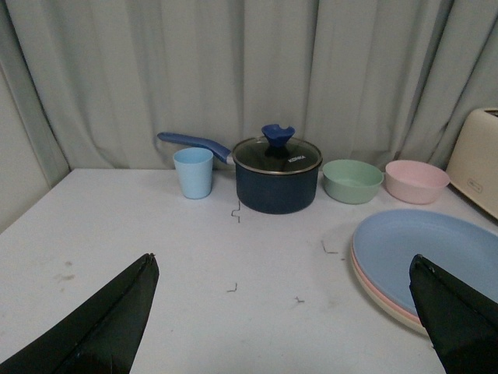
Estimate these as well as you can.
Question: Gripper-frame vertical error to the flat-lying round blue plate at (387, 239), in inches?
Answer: Down 9.5 inches.

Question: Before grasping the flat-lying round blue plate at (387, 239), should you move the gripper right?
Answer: Yes

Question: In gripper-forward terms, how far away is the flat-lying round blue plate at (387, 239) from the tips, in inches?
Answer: About 12.1 inches.

